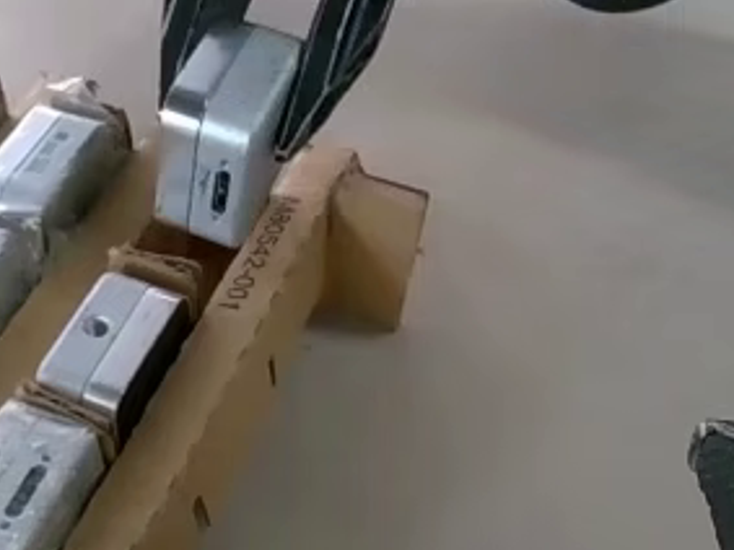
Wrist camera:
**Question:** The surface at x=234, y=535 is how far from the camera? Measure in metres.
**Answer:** 0.251 metres.

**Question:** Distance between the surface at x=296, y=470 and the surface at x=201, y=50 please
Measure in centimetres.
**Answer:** 10.9 centimetres.

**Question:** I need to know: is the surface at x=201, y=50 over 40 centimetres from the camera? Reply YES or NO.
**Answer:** NO.

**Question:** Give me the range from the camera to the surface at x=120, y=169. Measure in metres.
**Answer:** 0.289 metres.

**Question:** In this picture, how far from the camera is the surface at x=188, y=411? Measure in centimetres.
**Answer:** 23.2 centimetres.

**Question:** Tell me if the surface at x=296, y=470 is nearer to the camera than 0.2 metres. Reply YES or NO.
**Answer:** NO.

